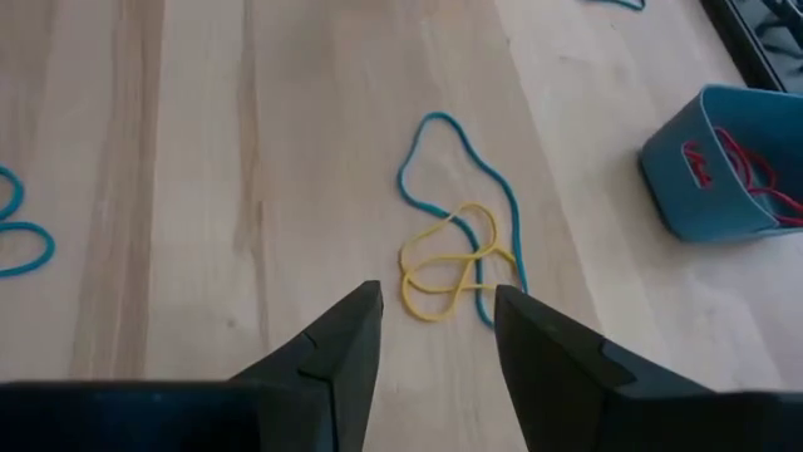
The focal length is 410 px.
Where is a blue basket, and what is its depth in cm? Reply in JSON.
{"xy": [712, 212], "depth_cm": 26.2}
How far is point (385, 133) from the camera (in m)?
0.24
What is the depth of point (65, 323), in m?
0.16
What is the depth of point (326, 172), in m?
0.22
